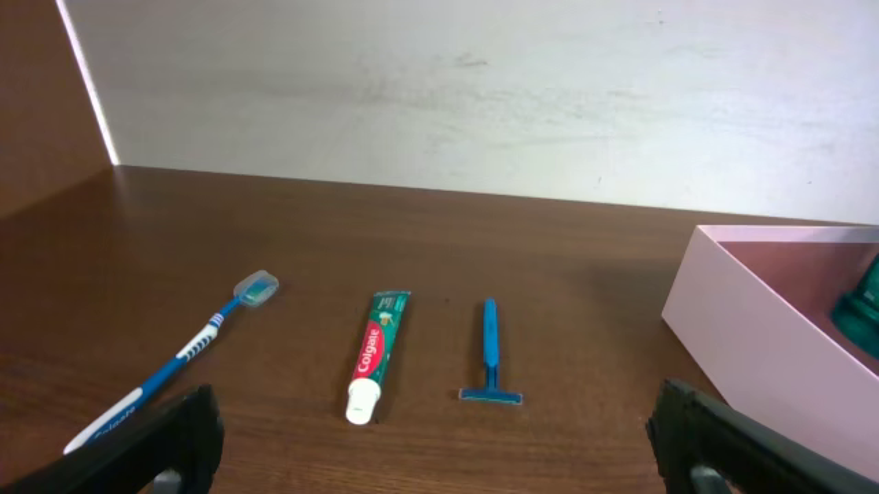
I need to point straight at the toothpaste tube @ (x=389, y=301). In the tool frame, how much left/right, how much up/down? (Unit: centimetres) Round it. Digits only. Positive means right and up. -4, -14
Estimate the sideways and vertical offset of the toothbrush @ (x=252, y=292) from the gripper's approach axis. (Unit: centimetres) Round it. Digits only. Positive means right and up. -16, -13
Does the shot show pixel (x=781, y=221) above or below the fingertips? above
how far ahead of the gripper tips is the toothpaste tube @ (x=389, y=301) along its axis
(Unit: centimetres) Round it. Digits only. 25
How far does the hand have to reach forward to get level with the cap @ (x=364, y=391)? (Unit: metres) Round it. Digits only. 0.15
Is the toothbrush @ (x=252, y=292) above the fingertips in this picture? yes
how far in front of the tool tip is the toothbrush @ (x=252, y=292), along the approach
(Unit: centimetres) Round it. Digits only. 26
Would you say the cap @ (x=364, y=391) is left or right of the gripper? left
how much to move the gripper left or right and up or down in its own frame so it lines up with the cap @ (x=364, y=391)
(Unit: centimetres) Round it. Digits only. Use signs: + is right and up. -5, -14
